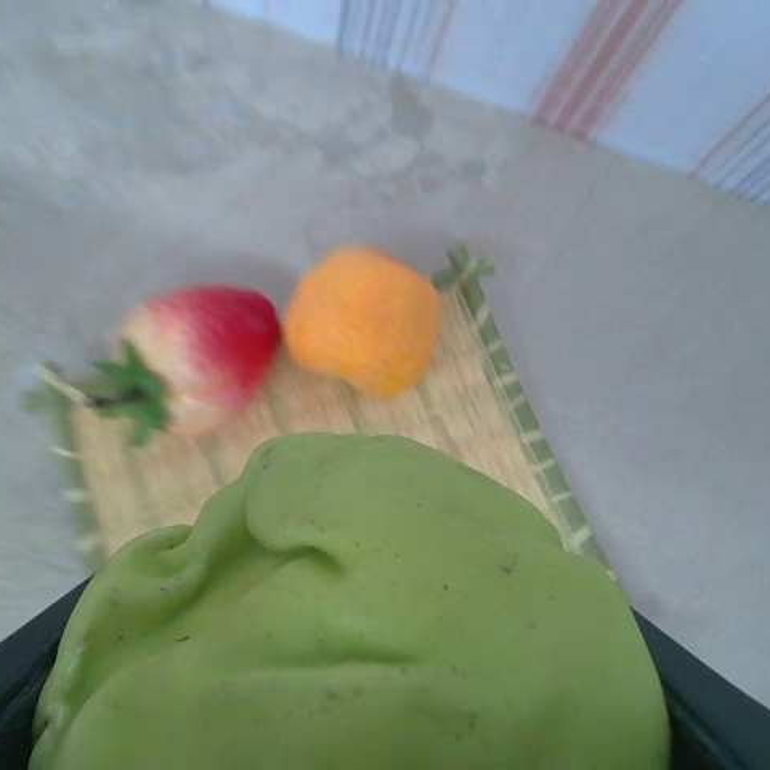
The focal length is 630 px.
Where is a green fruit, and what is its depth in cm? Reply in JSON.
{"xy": [356, 628], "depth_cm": 6.1}
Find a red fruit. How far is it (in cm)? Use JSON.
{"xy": [204, 344], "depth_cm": 23.9}
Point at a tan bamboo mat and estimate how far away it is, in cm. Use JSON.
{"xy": [493, 424], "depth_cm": 30.2}
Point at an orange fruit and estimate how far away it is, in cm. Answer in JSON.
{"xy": [364, 318], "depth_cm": 24.8}
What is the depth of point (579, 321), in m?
0.338
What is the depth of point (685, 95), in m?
0.337
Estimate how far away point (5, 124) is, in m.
0.333
